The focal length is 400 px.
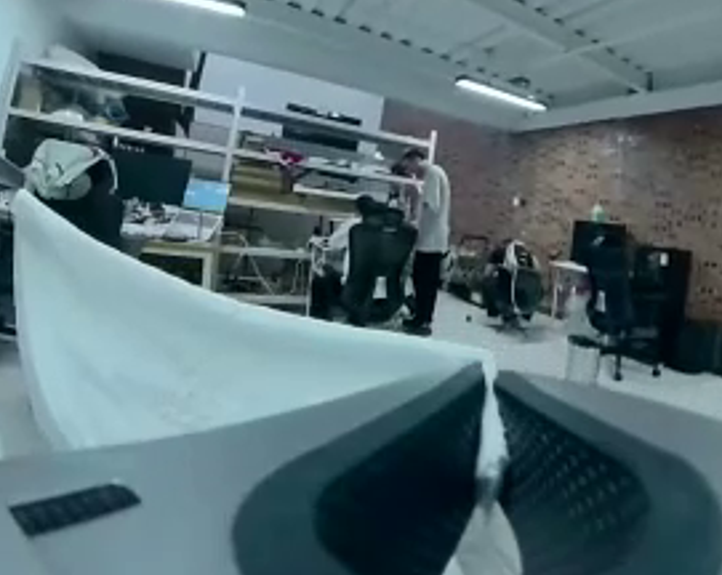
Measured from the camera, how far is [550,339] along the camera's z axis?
3.560m

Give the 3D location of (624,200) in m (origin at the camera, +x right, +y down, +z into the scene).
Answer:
(2.632, -0.781, 3.394)

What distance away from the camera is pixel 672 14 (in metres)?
1.811

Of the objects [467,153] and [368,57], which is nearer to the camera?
[368,57]

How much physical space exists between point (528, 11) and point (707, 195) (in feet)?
7.510

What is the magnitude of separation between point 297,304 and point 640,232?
11.045 ft

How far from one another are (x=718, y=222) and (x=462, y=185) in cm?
403.0

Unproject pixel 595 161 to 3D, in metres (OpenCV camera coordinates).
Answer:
(2.522, -1.312, 3.694)

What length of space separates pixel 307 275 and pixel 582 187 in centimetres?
307.2

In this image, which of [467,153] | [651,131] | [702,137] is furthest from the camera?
[467,153]

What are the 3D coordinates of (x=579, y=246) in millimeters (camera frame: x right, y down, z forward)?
(2120, -334, 3553)

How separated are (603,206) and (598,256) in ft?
4.587

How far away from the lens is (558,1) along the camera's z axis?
213.4cm

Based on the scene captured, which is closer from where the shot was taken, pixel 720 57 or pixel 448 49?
pixel 720 57

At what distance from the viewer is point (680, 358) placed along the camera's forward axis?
8.690ft

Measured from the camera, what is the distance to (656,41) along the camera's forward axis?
224.6cm

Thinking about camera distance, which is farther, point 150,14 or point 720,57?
point 150,14

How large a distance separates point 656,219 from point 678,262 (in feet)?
1.877

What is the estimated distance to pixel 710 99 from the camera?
2.341m

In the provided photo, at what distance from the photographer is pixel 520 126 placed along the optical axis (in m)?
4.644

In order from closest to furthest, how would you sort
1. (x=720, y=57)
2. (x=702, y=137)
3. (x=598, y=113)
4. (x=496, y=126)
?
1. (x=720, y=57)
2. (x=702, y=137)
3. (x=598, y=113)
4. (x=496, y=126)

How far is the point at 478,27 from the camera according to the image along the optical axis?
290.0 centimetres

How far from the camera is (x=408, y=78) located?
4.113 m
